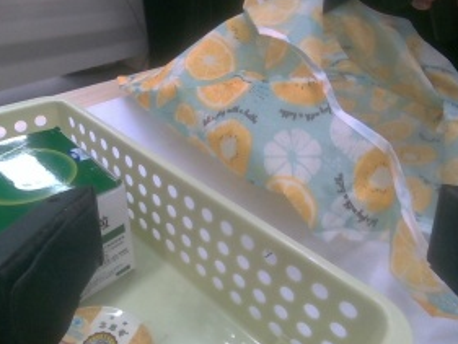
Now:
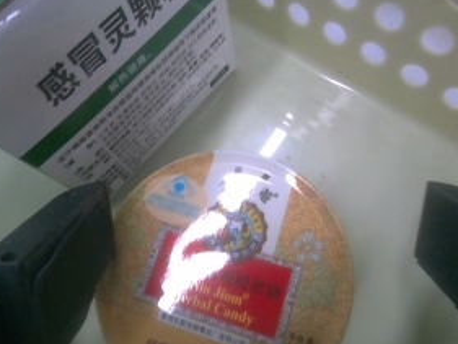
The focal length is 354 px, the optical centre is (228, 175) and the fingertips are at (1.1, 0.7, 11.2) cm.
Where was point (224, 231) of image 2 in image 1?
out of view
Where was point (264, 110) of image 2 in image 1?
[145, 293]
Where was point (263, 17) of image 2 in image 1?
[155, 243]
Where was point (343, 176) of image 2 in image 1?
[178, 338]
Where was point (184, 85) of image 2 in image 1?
[99, 271]
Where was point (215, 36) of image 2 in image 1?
[122, 249]
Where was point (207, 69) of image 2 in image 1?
[115, 265]
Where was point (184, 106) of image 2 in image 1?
[97, 284]
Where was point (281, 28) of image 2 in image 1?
[163, 250]
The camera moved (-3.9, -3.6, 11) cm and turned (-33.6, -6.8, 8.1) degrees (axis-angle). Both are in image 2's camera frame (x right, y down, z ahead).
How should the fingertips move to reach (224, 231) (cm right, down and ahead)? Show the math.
Match in image 1: out of view, so can't triangulate
Estimated depth ~ 9.7 cm
Right of the camera = (x - centre x) * depth / focal length = (224 - 228) * 9.7 / 354 = -0.1 cm
Down from the camera = (y - centre y) * depth / focal length = (231 - 175) * 9.7 / 354 = 1.5 cm
Offset = (right, down, depth) - fingertips = (-0.1, 1.5, 9.7) - (1.1, 0.7, 11.2) = (-1.2, 0.8, -1.5) cm
Would closing now pinch that exact spot? yes
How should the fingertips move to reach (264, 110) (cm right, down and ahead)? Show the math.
Match in image 1: (145, 293)
Lens distortion: small
Without the rotation = (145, 293) rotated by (33.6, 6.8, -8.1) degrees = (193, 87)
Shift in x = 193 - 264 = -71 px
Pixels from centre = 193 - 228 = -35 px
Depth = (focal length * move right - pixels from centre * move ahead) / shift = (354 * (-3.9) - (-35) * 11) / (-71) = (-1380.6 - (-385)) / (-71) = -995.6 / (-71) = 14.0 cm
Right of the camera = (x - centre x) * depth / focal length = (264 - 228) * 14.0 / 354 = 1.4 cm
Down from the camera = (y - centre y) * depth / focal length = (110 - 175) * 14.0 / 354 = -2.6 cm
Offset = (right, down, depth) - fingertips = (1.4, -2.6, 14.0) - (1.1, 0.7, 11.2) = (0.3, -3.3, 2.8) cm
Would closing now pinch that exact spot? no
